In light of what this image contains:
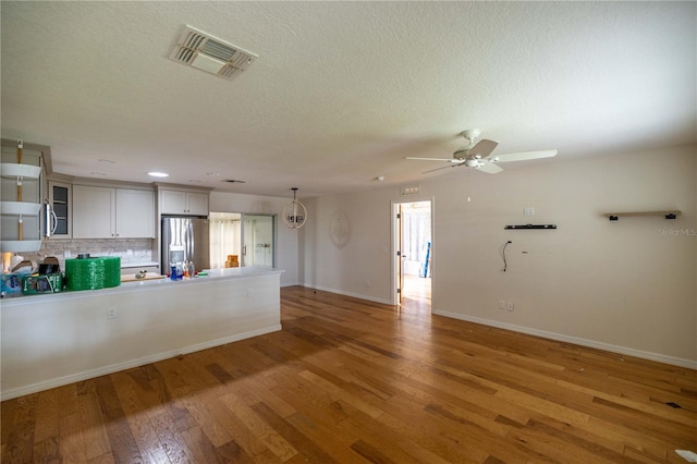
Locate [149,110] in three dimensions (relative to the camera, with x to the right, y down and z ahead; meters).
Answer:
(-1.51, -0.92, 2.30)

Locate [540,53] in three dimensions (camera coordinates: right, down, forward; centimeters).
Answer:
(102, -95, 161)

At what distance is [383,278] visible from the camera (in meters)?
6.29

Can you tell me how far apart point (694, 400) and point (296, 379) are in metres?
3.58

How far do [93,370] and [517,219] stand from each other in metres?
5.53

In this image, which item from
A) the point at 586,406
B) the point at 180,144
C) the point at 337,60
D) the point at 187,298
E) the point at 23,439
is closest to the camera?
the point at 337,60

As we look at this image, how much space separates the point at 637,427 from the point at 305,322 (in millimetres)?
3905

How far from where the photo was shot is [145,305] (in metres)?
3.41

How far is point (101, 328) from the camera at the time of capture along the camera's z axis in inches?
124

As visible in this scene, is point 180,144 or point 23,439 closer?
point 23,439

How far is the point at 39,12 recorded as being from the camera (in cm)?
128

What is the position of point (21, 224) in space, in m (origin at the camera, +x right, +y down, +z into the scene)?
(-2.76, -0.06, 2.55)

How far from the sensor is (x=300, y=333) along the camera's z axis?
438 cm

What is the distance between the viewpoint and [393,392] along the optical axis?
109 inches

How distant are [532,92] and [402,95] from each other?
2.85ft

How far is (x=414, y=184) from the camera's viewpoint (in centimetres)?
570

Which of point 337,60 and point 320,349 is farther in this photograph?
point 320,349

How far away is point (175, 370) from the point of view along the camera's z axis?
321 cm

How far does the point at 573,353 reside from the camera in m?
3.70

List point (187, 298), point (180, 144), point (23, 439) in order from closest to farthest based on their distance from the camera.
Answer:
point (23, 439), point (180, 144), point (187, 298)

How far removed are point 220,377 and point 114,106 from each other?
2.57 m

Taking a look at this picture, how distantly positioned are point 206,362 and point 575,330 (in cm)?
466

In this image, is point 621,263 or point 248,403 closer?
point 248,403
